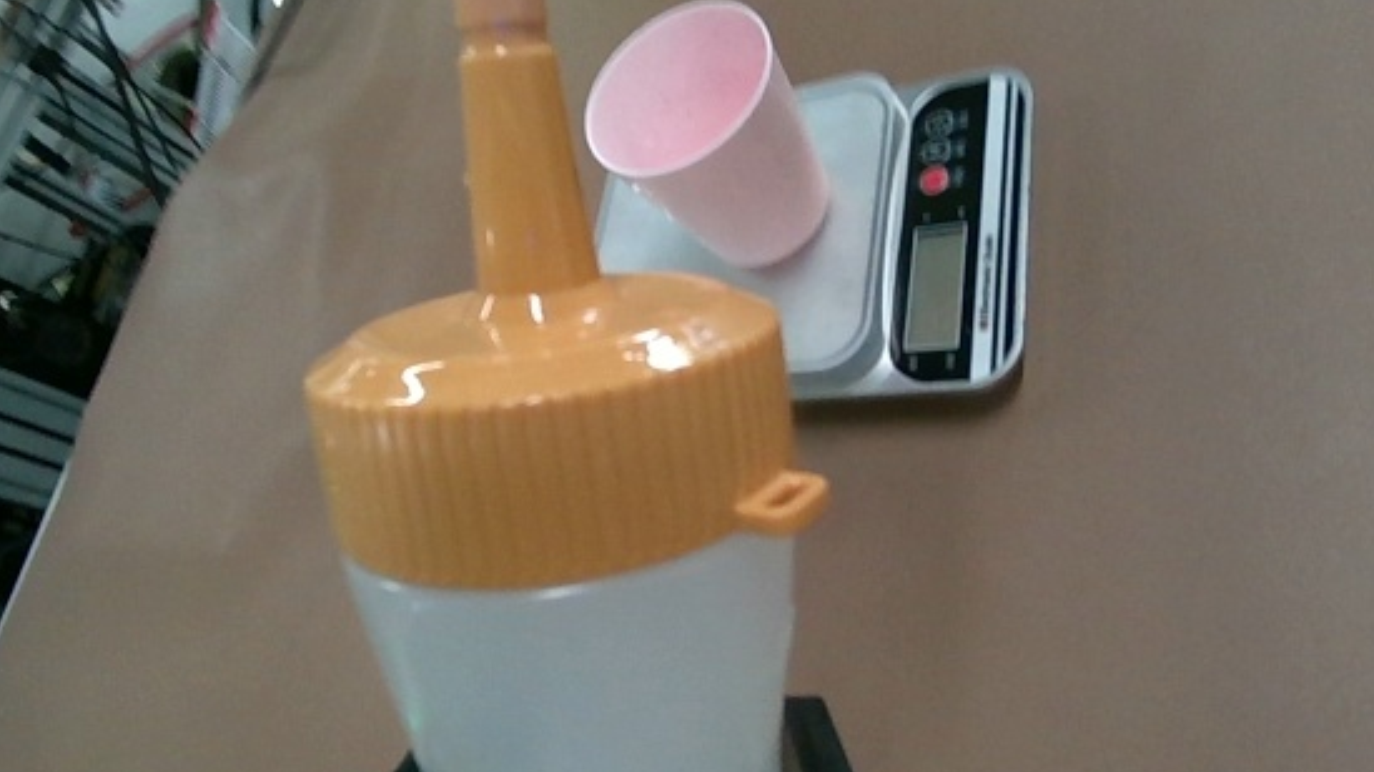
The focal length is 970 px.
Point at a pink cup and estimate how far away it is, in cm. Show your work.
Pixel: (693, 119)
Opposite edges: (649, 20), (754, 267)
Span in the image = sqrt((754 - 649)^2 + (267 - 20)^2) = 268 px
Real span ≈ 10.3 cm
Distance from the camera = focal length * real span / span in the image = 970 * 10.3 / 268 = 37.3 cm
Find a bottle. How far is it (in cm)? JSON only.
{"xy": [570, 502], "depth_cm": 9.8}
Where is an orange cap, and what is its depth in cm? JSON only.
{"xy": [565, 424], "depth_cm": 9.6}
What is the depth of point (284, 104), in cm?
75.0
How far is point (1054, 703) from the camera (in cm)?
31.8
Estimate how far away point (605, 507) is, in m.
0.099
